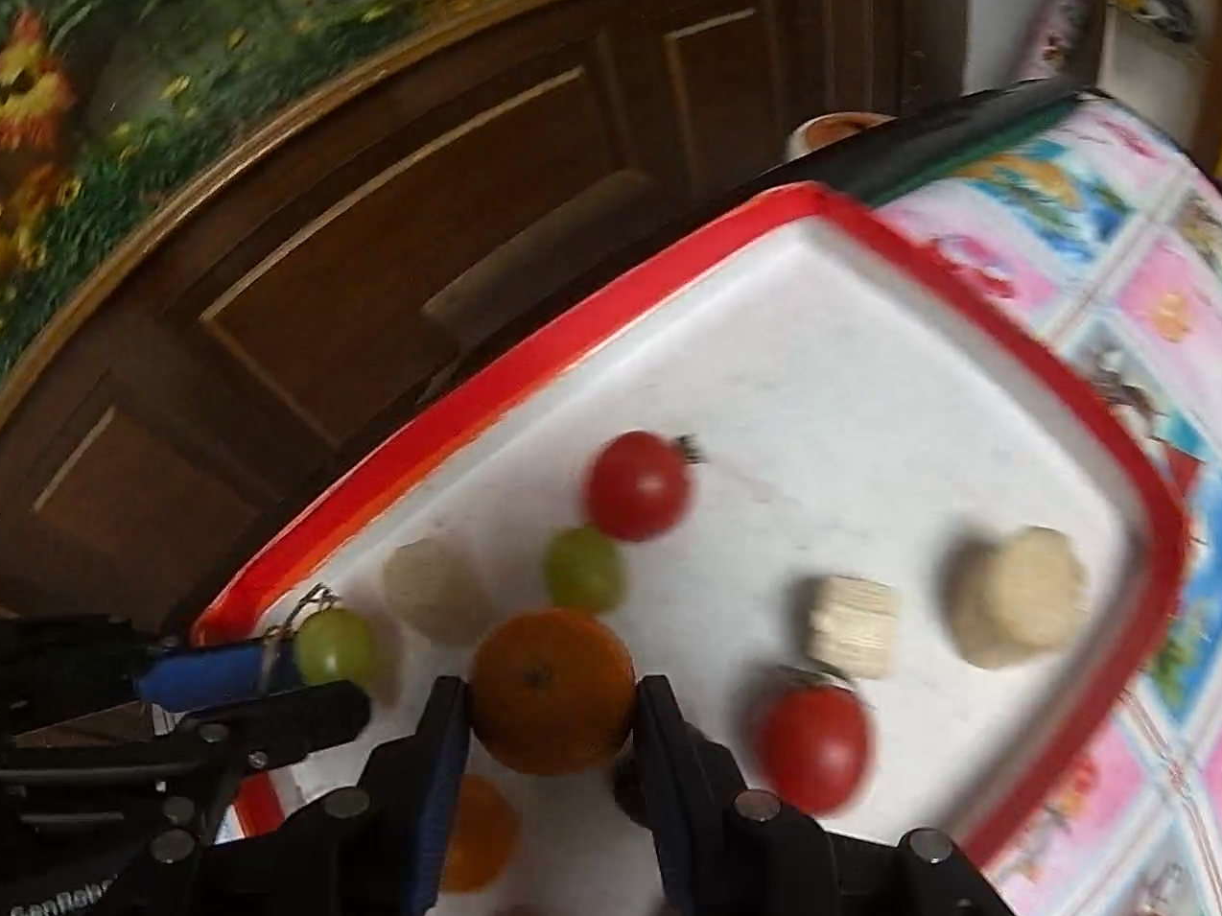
Looking at the picture, what's the actual width of the tomato at pixel <641, 475>, in inches? Roughly is fine.
=> 1 inch
What's the 3D distance the orange fruit at pixel <551, 678> to the tomato at pixel <641, 475>, in inches? Roughly is fine.
=> 3 inches
Could a parallel gripper set to 3 inches close around the orange fruit at pixel <551, 678>?
=> Yes
Camera distance of the tomato at pixel <641, 475>, in inches? Roughly is fine.
=> 6 inches
From this vantage point, how far off is the tray, in inches? Roughly is fine.
=> 7 inches
